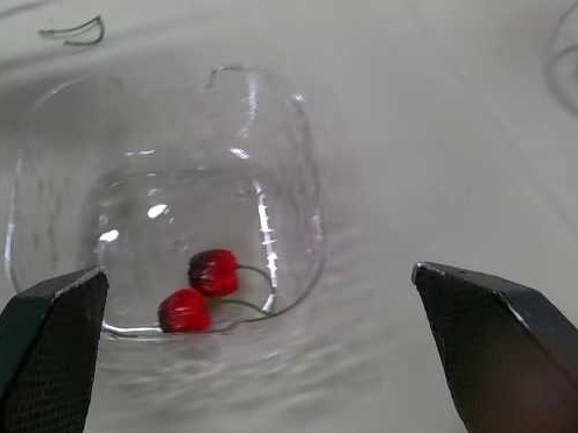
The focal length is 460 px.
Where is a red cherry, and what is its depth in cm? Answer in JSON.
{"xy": [183, 311], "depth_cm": 25.3}
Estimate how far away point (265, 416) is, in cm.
24.8
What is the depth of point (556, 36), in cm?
36.7
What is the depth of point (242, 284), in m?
0.279
